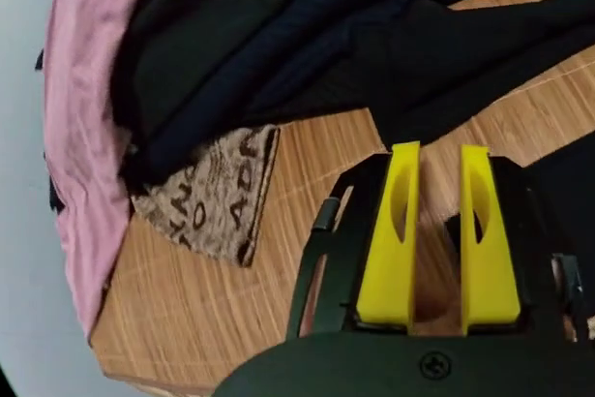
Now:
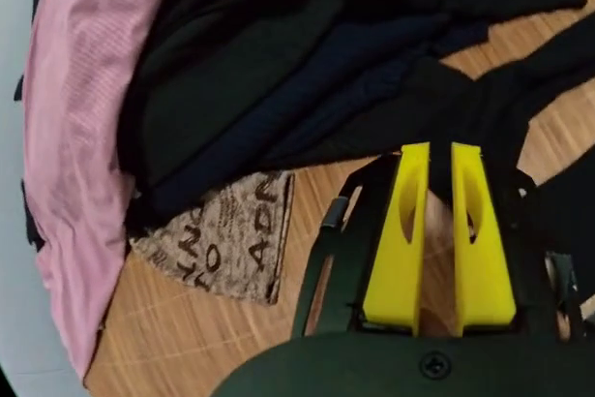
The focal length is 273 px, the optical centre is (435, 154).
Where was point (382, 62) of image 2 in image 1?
[372, 4]
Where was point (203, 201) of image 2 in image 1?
[196, 159]
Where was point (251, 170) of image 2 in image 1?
[237, 124]
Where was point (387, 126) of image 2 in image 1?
[374, 72]
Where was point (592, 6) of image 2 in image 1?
out of view
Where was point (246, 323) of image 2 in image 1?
[222, 285]
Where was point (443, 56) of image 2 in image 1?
[449, 3]
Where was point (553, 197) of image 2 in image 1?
[580, 165]
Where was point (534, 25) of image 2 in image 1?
out of view
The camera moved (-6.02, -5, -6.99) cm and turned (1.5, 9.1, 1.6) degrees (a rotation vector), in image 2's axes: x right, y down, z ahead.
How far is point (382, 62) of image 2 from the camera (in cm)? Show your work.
Same point in image 1: (372, 4)
Lens distortion: too large to triangulate
Estimated depth ≈ 37.5 cm
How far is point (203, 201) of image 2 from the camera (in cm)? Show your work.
Same point in image 1: (196, 159)
Lens distortion: too large to triangulate
Estimated depth ≈ 35.3 cm
